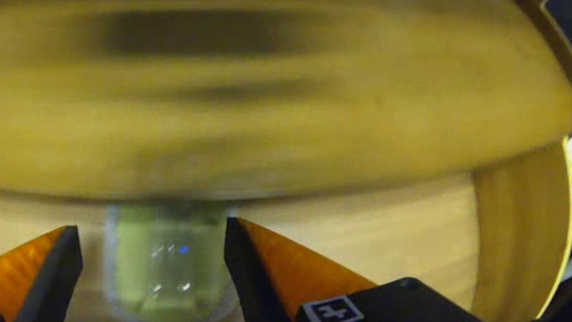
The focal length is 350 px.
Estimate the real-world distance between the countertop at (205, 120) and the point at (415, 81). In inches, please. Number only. 3.9
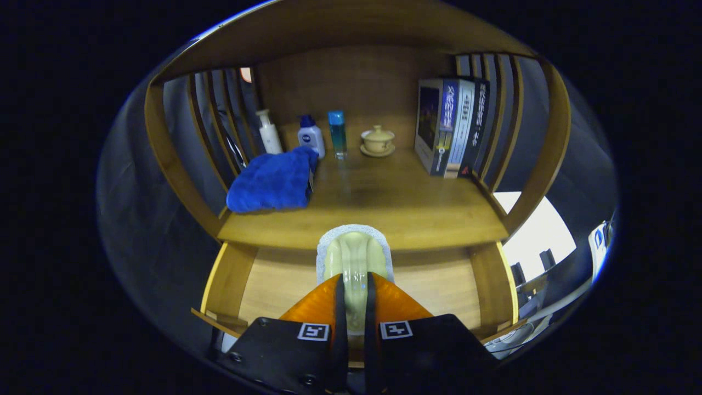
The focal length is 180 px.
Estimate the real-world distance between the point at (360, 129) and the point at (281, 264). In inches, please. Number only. 18.7
